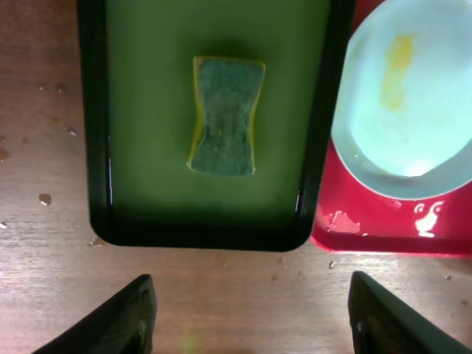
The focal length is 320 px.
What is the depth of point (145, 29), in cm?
24.6
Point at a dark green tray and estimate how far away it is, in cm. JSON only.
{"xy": [91, 147], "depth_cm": 24.8}
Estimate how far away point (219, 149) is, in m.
0.260
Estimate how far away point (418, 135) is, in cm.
30.4
